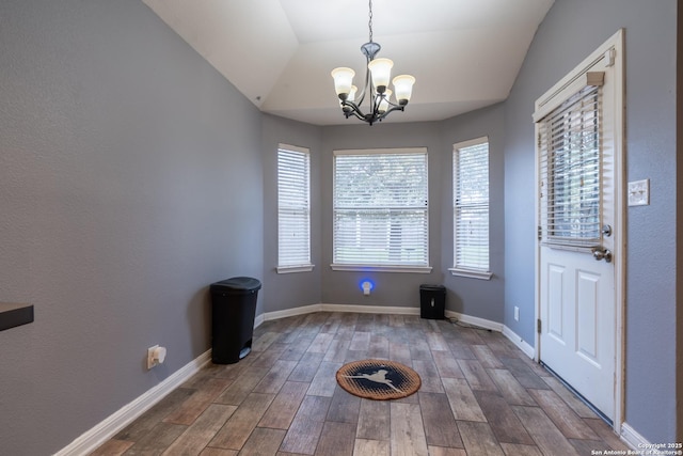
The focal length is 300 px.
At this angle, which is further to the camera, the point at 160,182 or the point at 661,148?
the point at 160,182

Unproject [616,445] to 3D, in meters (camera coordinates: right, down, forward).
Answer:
(1.44, 1.14, 1.58)

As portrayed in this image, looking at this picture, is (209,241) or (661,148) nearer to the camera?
(661,148)

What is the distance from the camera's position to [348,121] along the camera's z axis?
3922 mm

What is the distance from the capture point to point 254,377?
90.7 inches

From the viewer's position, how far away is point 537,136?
8.35 feet

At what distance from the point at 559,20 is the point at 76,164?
334 cm

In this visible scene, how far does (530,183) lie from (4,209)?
3.39m

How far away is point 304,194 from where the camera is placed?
3982 mm

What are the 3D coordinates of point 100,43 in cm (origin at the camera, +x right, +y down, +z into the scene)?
(-129, -99, 161)

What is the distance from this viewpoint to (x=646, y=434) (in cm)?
148

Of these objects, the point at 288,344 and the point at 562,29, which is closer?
the point at 562,29

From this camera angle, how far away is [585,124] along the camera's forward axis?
1.94 m

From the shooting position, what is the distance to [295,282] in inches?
154

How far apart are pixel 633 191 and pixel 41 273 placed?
114 inches

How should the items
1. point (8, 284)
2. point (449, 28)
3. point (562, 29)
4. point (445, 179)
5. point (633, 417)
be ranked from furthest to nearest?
point (445, 179)
point (449, 28)
point (562, 29)
point (633, 417)
point (8, 284)

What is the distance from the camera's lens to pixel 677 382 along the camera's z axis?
1331 mm

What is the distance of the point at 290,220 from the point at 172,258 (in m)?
1.85

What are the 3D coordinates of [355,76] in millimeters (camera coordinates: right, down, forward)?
(151, -1584, 3143)

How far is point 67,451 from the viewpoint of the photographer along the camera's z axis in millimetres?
1429

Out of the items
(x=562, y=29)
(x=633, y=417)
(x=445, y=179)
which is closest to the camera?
(x=633, y=417)

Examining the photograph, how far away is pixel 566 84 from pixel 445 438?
8.02 ft

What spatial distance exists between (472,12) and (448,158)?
156cm
